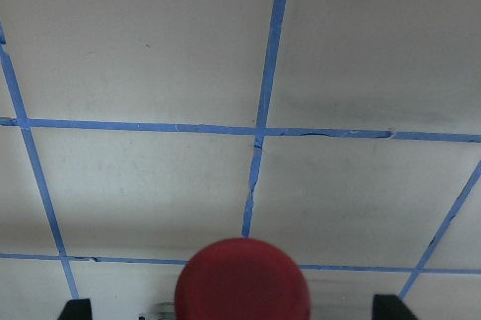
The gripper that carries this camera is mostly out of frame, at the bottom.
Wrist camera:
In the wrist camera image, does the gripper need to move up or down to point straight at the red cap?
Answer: Up.
